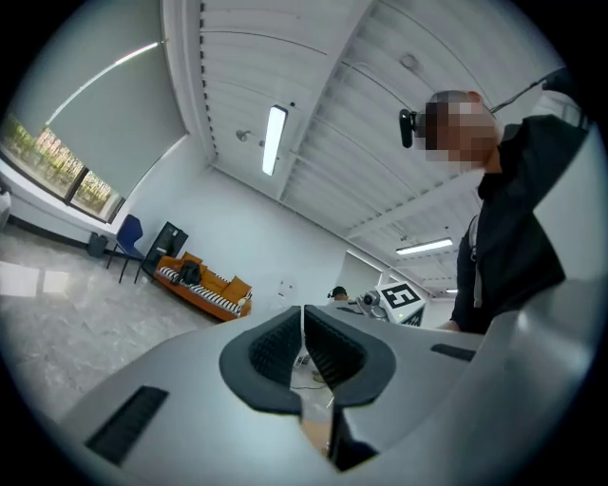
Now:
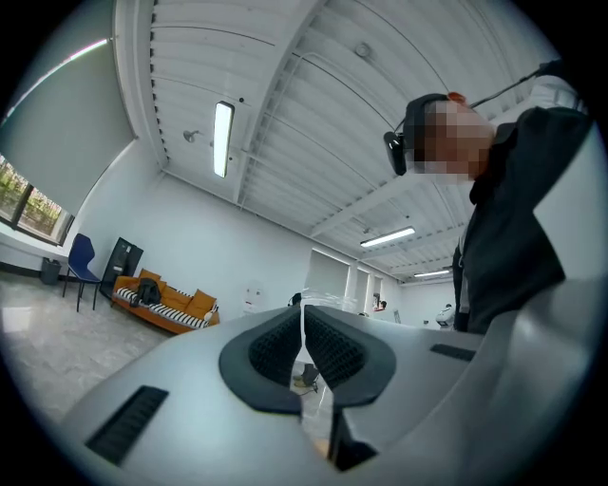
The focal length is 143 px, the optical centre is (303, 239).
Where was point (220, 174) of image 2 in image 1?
[268, 172]
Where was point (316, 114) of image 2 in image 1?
[363, 121]
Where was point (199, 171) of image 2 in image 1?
[246, 168]
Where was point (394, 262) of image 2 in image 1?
[428, 274]
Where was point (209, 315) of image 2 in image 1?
[243, 301]
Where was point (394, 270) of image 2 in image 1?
[427, 282]
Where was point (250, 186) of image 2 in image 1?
[293, 185]
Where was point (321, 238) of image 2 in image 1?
[357, 241]
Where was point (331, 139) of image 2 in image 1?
[376, 145]
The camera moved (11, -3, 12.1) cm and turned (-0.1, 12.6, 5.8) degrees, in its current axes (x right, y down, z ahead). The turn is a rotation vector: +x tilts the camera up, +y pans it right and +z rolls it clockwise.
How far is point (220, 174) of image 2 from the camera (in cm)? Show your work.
Match in image 1: (268, 172)
Lens distortion: too large to triangulate
Depth ≈ 198.6 cm
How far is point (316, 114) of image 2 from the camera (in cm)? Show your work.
Match in image 1: (363, 121)
Lens distortion: too large to triangulate
Depth ≈ 131.3 cm
